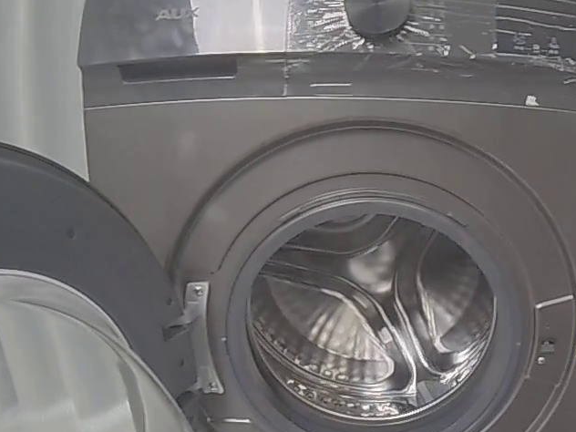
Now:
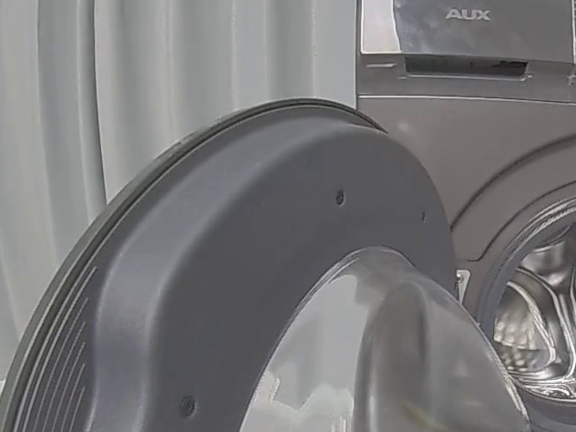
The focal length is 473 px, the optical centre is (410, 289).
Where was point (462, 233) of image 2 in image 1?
[194, 245]
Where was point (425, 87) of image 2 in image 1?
[139, 95]
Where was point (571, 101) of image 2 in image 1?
[291, 95]
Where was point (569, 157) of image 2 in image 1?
[298, 156]
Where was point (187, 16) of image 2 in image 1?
[38, 28]
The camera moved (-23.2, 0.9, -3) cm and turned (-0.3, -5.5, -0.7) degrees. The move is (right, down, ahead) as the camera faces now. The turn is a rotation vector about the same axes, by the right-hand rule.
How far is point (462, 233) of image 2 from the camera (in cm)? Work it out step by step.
Same point in image 1: (194, 245)
Lens distortion: too large to triangulate
Depth by eye ≈ 51.0 cm
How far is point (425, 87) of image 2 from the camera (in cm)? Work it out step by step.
Same point in image 1: (139, 95)
Lens distortion: too large to triangulate
Depth by eye ≈ 45.1 cm
